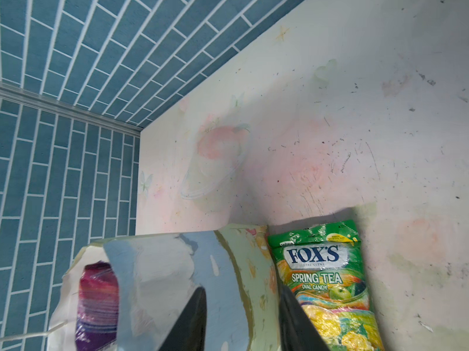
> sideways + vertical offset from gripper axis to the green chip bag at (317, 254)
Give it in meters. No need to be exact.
0.11 meters to the right, 0.12 meters down
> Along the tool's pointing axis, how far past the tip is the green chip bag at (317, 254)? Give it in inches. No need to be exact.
5 inches
